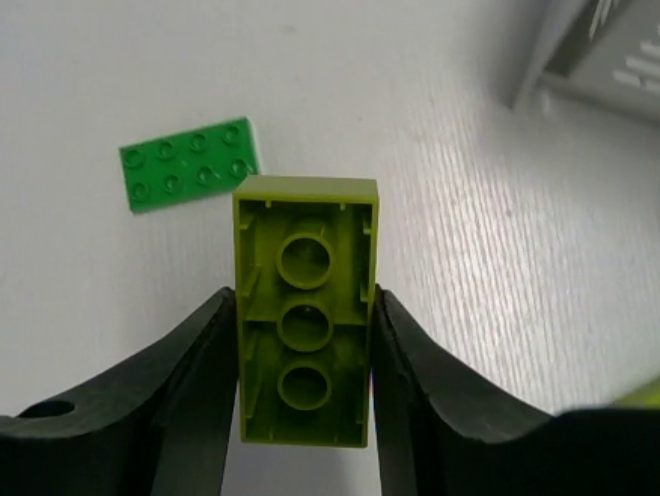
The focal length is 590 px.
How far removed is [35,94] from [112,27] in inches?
2.04

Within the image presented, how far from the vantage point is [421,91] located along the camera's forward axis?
0.282 meters

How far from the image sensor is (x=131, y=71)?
11.62 inches

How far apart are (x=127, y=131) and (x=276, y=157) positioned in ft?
0.252

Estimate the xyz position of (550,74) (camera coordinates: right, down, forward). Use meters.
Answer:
(0.097, -0.076, 0.258)

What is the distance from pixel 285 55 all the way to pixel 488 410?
0.246m

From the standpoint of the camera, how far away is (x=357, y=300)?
0.141 metres

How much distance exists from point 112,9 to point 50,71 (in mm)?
45

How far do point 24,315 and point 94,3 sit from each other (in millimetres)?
162

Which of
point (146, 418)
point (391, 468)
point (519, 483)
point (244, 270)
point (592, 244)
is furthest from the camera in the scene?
point (592, 244)

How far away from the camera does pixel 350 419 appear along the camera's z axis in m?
0.147

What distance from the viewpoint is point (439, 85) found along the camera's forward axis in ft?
0.924

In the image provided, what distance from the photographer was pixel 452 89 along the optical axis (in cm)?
28.1

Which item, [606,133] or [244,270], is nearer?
[244,270]

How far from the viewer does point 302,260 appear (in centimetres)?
13.9

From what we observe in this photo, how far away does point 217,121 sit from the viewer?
0.289 m

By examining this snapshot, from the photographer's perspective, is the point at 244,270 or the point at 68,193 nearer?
the point at 244,270

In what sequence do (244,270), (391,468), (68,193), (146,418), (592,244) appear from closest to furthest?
1. (146,418)
2. (391,468)
3. (244,270)
4. (592,244)
5. (68,193)

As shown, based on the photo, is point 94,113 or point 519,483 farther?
point 94,113

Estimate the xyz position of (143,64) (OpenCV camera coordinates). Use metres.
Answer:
(-0.094, -0.093, 0.295)

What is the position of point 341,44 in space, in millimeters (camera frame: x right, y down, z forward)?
(6, -100, 287)

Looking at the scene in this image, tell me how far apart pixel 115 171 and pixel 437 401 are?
250mm

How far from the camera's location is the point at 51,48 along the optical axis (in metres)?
0.300
